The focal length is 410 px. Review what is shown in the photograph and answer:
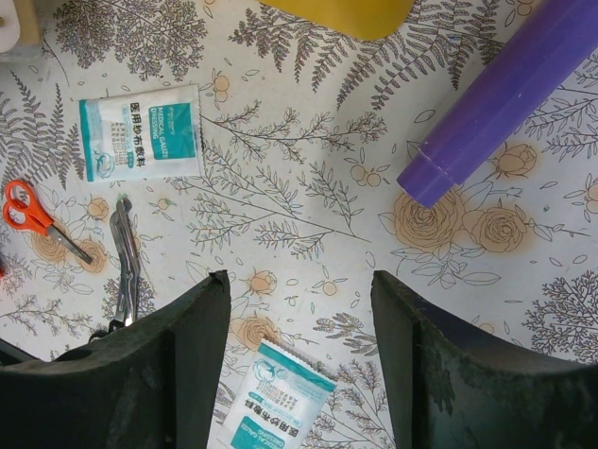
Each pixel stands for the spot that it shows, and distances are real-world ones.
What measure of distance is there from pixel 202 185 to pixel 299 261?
0.276 feet

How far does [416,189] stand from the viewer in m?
0.219

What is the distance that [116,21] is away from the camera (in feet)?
0.914

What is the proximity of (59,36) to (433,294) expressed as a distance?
31.3 cm

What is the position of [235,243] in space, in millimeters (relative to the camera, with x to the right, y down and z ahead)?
(-43, 13, 282)

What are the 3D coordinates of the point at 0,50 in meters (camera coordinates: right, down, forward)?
(-0.161, -0.094, 0.220)

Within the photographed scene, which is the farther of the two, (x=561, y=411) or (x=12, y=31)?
(x=12, y=31)

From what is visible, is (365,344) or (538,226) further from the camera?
(365,344)

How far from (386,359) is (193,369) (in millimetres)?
57

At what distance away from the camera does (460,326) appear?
92 millimetres

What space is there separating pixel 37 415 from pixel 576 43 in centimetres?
23.1

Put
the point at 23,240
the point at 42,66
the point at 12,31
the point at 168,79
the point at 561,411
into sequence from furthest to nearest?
the point at 23,240 > the point at 42,66 > the point at 168,79 > the point at 12,31 > the point at 561,411

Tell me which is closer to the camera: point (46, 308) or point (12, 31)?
point (12, 31)

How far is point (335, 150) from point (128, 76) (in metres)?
0.155

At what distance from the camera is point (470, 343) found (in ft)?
0.263

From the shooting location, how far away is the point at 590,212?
0.714ft

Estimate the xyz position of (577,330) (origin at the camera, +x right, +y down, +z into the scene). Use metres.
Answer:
(0.160, 0.061, 0.229)

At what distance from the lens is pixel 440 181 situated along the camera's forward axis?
0.697ft

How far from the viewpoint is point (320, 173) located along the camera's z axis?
0.257 m

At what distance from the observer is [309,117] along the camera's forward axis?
0.253m

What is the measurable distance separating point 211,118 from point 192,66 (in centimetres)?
3.6

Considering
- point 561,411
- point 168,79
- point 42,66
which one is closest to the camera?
point 561,411

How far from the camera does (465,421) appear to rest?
0.063 m
